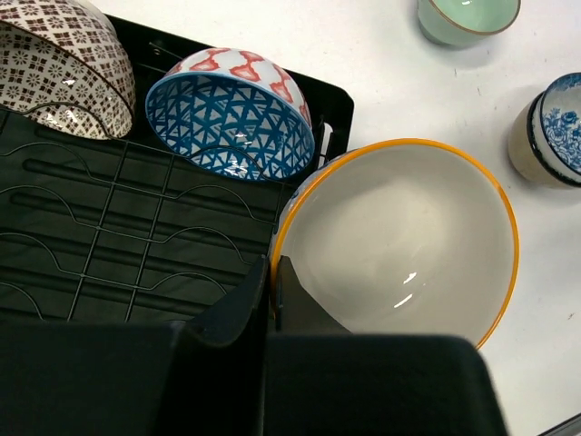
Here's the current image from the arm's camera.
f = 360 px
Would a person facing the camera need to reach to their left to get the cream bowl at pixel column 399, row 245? yes
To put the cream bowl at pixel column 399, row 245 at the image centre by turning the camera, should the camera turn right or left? right
